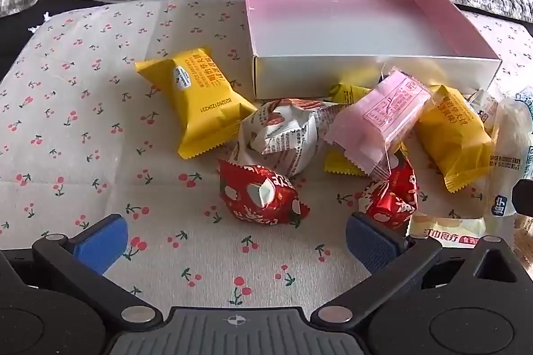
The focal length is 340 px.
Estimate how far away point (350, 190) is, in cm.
23.5
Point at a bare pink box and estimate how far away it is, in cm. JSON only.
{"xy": [323, 26], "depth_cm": 37.0}
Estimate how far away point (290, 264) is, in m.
0.20
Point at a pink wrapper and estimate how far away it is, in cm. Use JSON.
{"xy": [368, 130], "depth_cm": 19.9}
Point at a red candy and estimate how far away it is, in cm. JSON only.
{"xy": [258, 195], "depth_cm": 19.0}
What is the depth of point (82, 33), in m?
0.40
